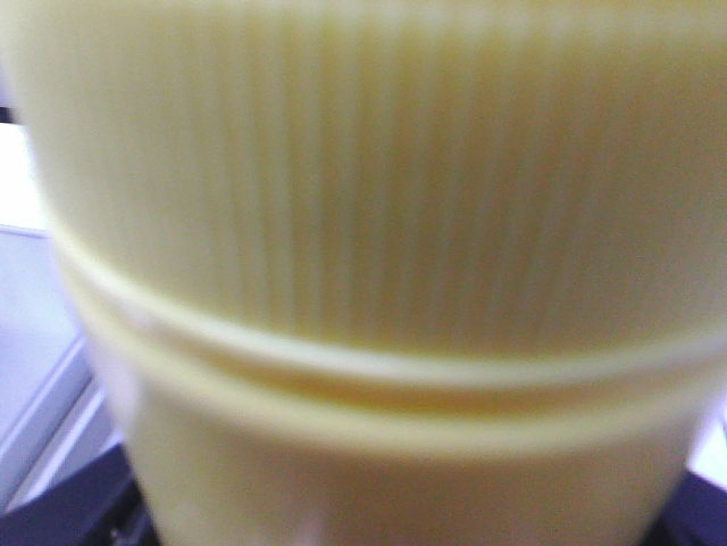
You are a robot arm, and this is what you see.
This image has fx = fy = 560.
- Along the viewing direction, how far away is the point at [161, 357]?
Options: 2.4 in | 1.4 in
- 2.4 in
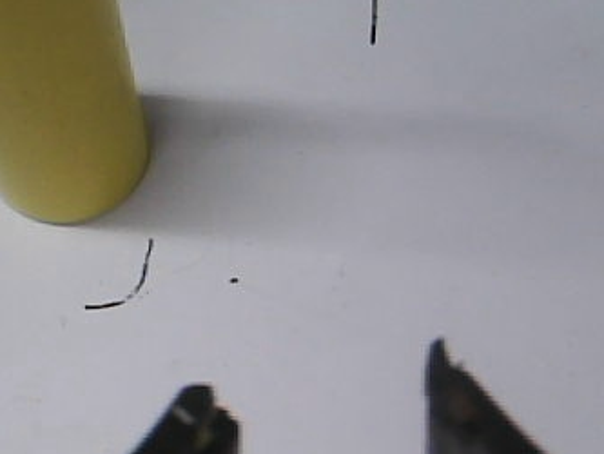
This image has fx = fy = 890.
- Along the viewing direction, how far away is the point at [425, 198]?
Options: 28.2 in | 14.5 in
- 14.5 in
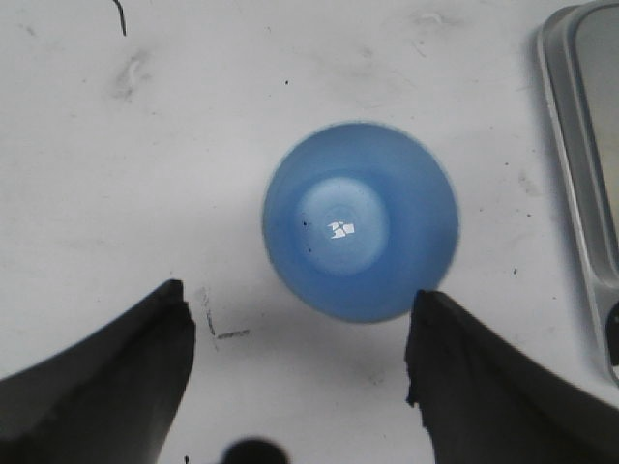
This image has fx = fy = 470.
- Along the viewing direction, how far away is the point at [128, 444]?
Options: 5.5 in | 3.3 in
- 3.3 in
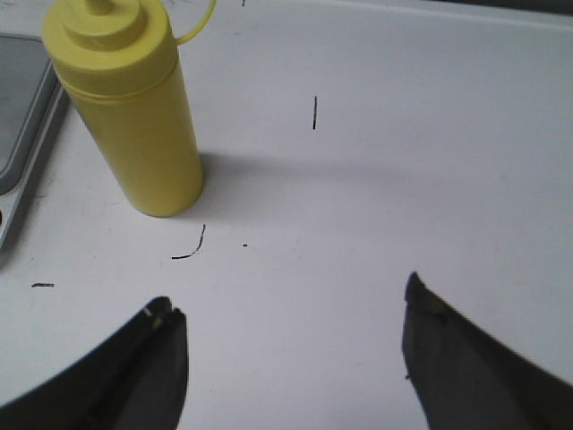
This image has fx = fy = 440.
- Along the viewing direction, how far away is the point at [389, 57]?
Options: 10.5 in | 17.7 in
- 17.7 in
